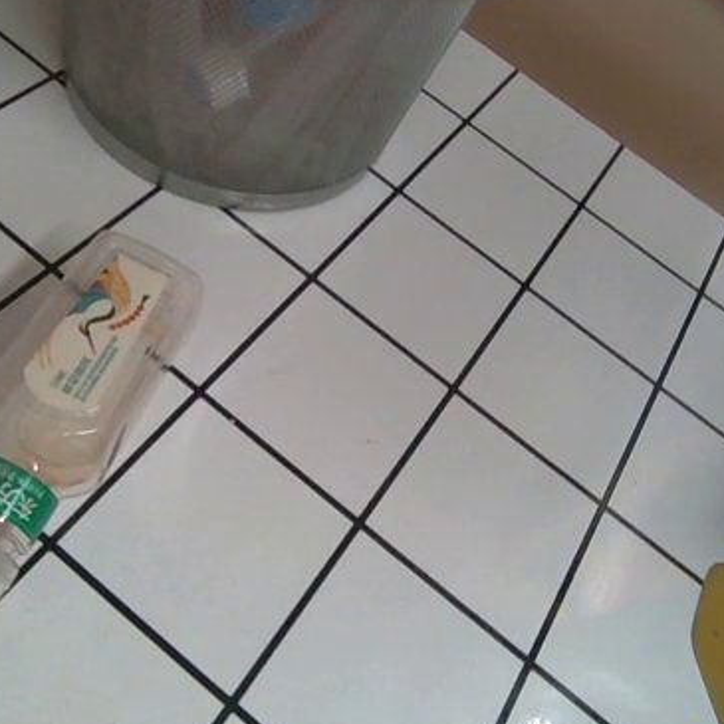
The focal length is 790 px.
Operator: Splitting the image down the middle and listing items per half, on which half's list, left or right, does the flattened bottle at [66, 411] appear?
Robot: Left
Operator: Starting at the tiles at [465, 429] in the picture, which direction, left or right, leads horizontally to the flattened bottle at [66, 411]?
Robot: Left
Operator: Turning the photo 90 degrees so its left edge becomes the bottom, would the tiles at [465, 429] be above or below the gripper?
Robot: Above
